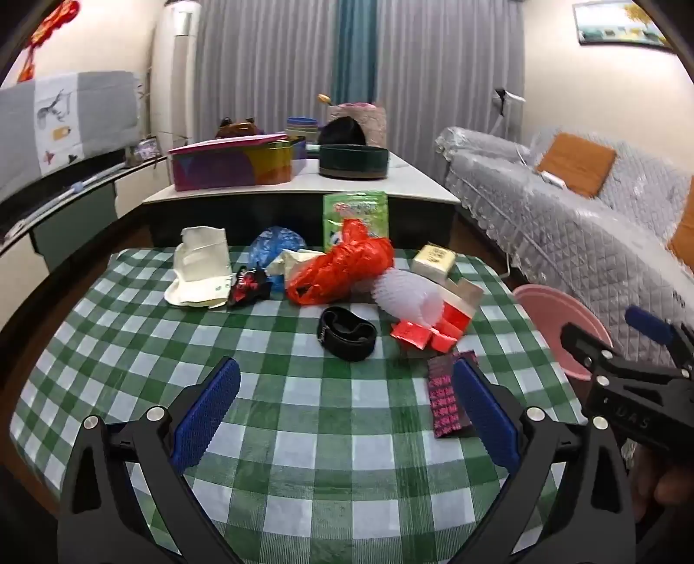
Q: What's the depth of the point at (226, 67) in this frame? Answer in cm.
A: 150.9
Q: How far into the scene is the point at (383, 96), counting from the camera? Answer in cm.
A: 176.9
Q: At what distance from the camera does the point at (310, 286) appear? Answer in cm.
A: 32.0
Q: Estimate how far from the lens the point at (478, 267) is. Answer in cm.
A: 42.4
